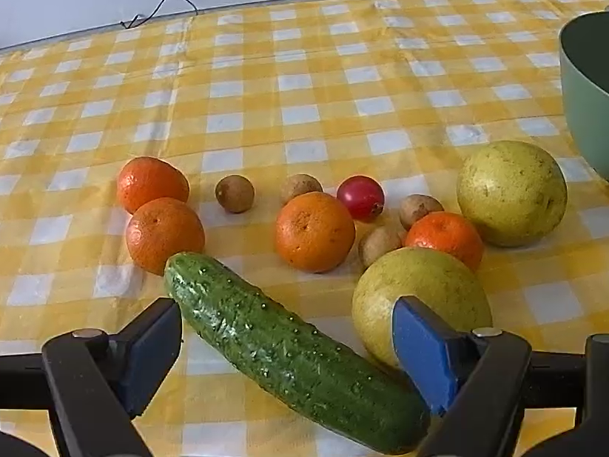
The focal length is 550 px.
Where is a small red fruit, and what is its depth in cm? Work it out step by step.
Location: (363, 198)
Opposite edges: (347, 178), (378, 215)
Span in pixels = sqrt((378 - 347)**2 + (215 - 178)**2) = 48 px
Physical span ~ 3.0 cm
Depth = focal length * physical span / span in pixels = 550 * 3.0 / 48 = 34.4 cm
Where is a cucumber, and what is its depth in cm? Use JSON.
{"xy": [318, 375], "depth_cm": 22.8}
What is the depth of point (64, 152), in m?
0.45
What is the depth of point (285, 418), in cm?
24.8
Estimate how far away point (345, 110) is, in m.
0.46
